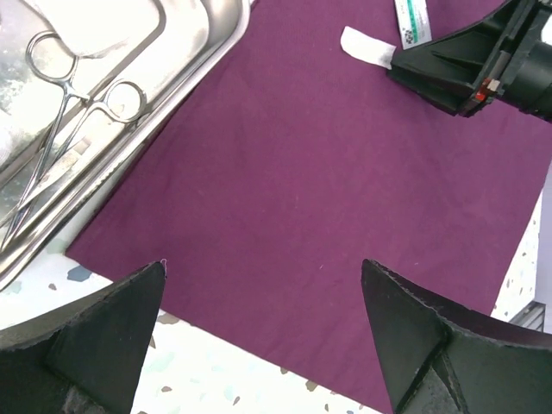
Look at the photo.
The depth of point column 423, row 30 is 0.369 m.
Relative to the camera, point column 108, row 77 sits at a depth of 0.210 m.
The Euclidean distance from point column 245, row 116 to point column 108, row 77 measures 0.098 m.
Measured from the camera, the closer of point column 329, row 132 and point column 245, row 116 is point column 245, row 116.
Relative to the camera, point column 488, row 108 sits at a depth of 0.481 m.
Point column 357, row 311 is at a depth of 0.375 m.
